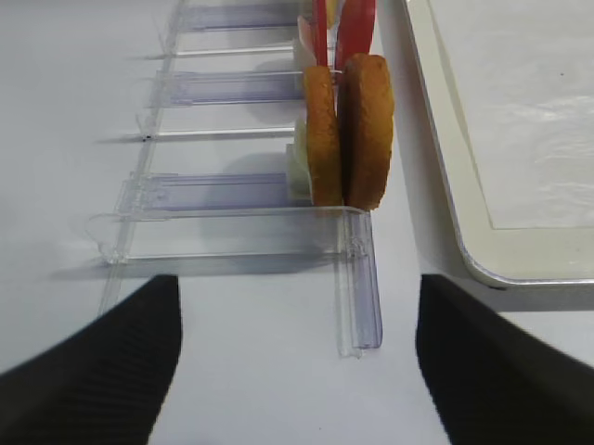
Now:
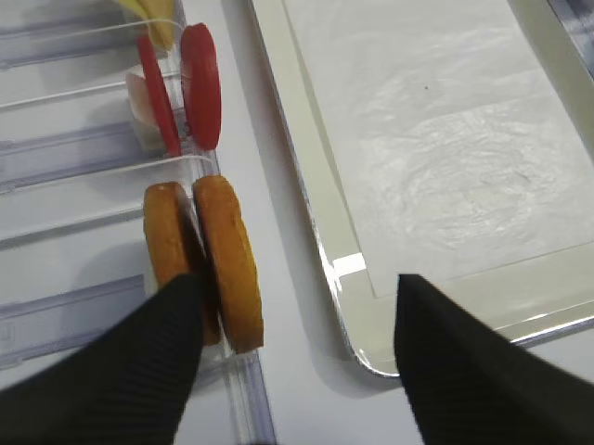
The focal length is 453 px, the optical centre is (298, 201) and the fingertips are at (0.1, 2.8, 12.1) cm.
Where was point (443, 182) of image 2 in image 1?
[573, 148]
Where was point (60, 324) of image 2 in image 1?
[207, 197]
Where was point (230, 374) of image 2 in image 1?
[340, 262]
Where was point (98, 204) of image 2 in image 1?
[251, 123]
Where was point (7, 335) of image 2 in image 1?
[163, 195]
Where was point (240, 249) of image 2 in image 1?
[384, 84]
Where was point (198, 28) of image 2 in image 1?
out of view
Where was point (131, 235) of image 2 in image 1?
[274, 148]
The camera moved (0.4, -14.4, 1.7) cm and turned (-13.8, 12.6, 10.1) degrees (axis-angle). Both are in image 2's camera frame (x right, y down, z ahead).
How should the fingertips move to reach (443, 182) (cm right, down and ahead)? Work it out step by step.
In image 1: (573, 148)
Lens distortion: small
Corrected for the turn = (573, 148) rotated by (13.8, -12.6, -10.1) degrees = (442, 5)
Parallax in y = 5 - 182 = -177 px
Pixels from centre = 5 - 201 = -196 px
Depth = (focal length * move down - pixels from centre * move ahead) / parallax = (453 * (-14.4) - (-196) * 1.7) / (-177) = (-6523.2 - (-333.2)) / (-177) = -6190 / (-177) = 35.0 cm
Right of the camera = (x - centre x) * depth / focal length = (443 - 298) * 35.0 / 453 = 11.2 cm
Down from the camera = (y - centre y) * depth / focal length = (182 - 201) * 35.0 / 453 = -1.5 cm
From the fingertips = (right, down, depth) - fingertips = (11.2, -1.5, 35.0) - (0.1, 2.8, 12.1) = (11.1, -4.3, 22.9) cm
Is that point where the fingertips would close? no
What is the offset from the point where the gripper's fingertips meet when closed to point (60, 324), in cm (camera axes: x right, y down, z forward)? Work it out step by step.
In image 1: (207, 197)
Lens distortion: small
Corrected for the turn = (207, 197) rotated by (13.8, -12.6, -10.1) degrees = (83, 109)
Parallax in y = 109 - 324 = -215 px
Pixels from centre = 109 - 201 = -92 px
Depth = (focal length * move down - pixels from centre * move ahead) / parallax = (453 * (-14.4) - (-92) * 1.7) / (-215) = (-6523.2 - (-156.4)) / (-215) = -6366.8 / (-215) = 29.6 cm
Right of the camera: about -15.3 cm
Down from the camera: about 8.0 cm
From the fingertips = (right, down, depth) - fingertips = (-15.3, 8.0, 29.6) - (0.1, 2.8, 12.1) = (-15.4, 5.2, 17.5) cm
Is that point where the fingertips would close? no
